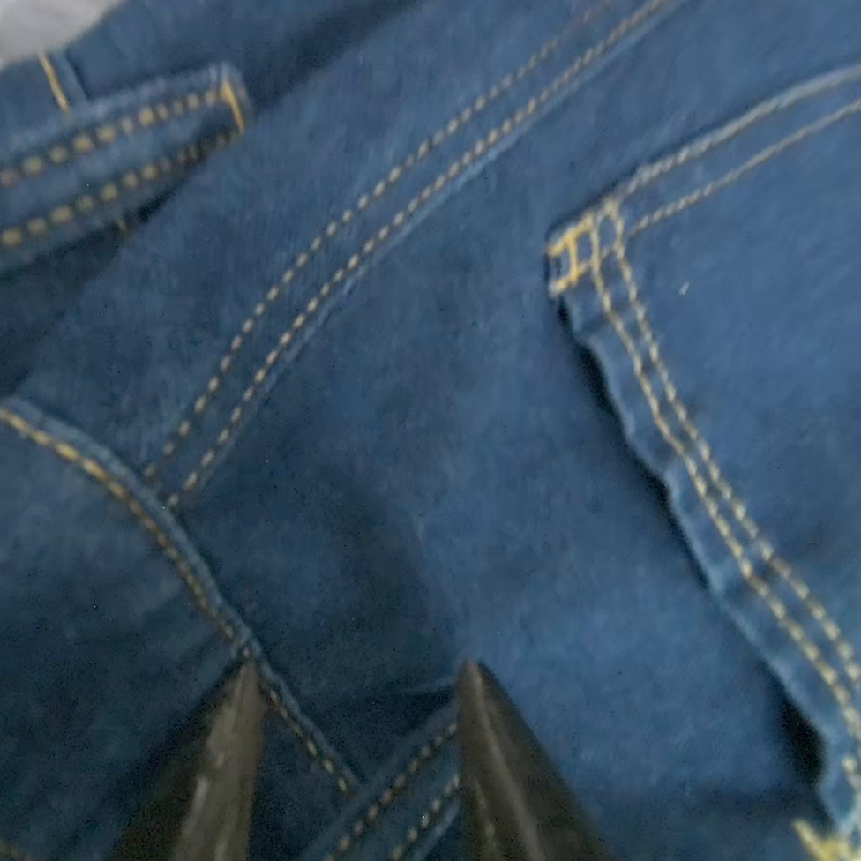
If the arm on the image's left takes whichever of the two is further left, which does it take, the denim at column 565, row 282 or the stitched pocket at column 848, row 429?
the denim
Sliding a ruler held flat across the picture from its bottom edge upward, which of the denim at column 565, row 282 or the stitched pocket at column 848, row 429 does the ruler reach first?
the stitched pocket
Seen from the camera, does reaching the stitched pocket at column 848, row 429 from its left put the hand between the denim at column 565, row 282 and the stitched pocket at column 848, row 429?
yes
